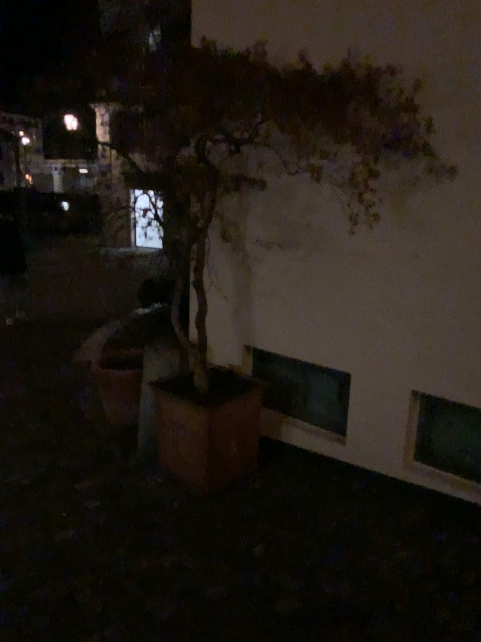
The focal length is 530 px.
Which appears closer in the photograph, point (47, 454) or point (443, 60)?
point (443, 60)

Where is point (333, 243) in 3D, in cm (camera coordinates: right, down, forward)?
(50, -38, 283)

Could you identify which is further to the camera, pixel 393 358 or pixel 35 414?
pixel 35 414

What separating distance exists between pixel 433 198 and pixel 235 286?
1273mm

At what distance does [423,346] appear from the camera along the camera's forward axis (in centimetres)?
257

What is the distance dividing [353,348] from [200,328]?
97 cm

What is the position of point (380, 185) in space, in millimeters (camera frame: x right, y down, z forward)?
(691, -627, 2578)

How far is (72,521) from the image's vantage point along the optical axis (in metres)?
2.63

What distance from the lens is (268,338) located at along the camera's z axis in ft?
10.6

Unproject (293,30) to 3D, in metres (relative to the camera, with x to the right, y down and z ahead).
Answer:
(0.28, -1.48, 2.75)

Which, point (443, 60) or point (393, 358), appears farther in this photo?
point (393, 358)

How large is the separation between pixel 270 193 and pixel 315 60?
2.36 feet

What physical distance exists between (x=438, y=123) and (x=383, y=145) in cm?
26

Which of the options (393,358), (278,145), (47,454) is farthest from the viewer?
(47,454)

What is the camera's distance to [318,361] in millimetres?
2990

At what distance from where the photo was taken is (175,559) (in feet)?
7.57

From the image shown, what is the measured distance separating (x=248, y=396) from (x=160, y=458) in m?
0.68

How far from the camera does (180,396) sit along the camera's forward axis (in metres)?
2.80

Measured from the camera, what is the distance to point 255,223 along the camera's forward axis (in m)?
3.11

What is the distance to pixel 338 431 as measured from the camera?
304 centimetres

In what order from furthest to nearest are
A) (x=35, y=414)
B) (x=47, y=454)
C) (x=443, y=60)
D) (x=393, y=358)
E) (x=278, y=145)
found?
(x=35, y=414) → (x=47, y=454) → (x=393, y=358) → (x=443, y=60) → (x=278, y=145)

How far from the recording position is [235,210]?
3.13 m

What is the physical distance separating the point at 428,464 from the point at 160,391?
1.45m
